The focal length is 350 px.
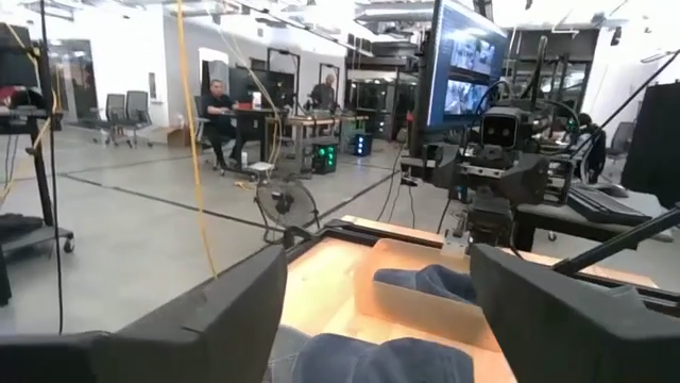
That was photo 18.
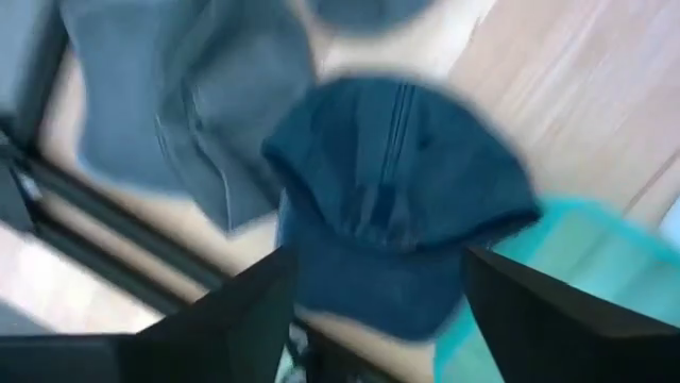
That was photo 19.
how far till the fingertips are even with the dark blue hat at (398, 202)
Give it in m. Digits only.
0.180

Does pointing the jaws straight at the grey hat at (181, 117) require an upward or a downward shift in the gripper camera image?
up

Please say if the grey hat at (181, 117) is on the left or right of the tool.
left

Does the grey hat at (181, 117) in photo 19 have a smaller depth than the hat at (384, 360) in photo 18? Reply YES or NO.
YES.

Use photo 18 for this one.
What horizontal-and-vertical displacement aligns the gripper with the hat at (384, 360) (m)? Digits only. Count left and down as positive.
(-0.035, 0.248)

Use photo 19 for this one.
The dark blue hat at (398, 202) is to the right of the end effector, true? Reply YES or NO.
YES.

